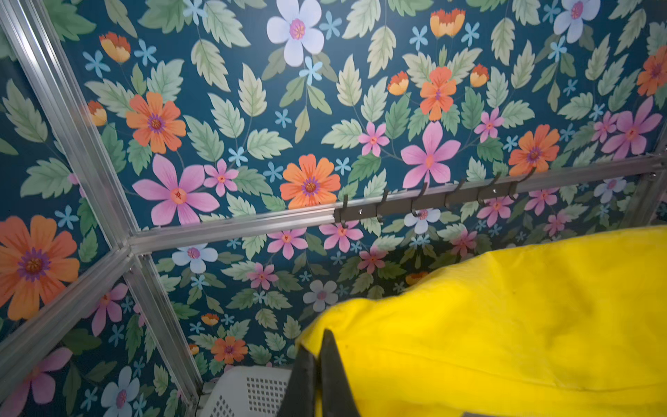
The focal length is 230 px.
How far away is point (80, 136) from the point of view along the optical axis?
354mm

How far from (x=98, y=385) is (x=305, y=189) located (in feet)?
1.461

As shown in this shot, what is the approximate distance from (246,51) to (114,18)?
17.9 cm

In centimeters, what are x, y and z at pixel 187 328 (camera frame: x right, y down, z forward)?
(-31.2, 25.7, 54.4)

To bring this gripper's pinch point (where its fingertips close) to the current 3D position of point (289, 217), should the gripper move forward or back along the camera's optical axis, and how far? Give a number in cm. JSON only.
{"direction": "forward", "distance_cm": 35.9}

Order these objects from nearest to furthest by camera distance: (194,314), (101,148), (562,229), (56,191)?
1. (56,191)
2. (101,148)
3. (194,314)
4. (562,229)

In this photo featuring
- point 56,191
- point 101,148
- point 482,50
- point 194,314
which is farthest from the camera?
point 194,314

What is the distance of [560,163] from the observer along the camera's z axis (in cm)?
53.4

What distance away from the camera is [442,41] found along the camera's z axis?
0.397 metres

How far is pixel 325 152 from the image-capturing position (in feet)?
1.448

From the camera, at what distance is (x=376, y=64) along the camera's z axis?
1.298 feet

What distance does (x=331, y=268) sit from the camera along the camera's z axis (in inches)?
21.61

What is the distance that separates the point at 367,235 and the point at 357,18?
378 mm

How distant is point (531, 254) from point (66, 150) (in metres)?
0.598

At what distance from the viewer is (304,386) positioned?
65 millimetres

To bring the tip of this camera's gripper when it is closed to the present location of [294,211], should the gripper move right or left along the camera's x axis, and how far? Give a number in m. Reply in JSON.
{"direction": "left", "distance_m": 0.052}

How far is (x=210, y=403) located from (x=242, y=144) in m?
0.468

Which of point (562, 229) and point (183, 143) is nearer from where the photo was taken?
point (183, 143)

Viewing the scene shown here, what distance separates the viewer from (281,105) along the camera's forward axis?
0.399 meters

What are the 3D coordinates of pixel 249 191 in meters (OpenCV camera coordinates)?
(-0.137, -0.035, 0.447)

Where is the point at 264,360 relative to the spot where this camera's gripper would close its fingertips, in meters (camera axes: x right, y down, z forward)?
(-0.148, 0.321, 0.522)

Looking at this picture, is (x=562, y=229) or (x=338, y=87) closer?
(x=338, y=87)

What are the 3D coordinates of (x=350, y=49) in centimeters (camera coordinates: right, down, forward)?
(4.9, -24.8, 38.1)

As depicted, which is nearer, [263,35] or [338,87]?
[263,35]

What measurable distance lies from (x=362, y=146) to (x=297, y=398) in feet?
1.406

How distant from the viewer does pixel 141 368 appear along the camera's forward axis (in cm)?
45.9

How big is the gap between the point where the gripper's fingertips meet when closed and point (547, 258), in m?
0.220
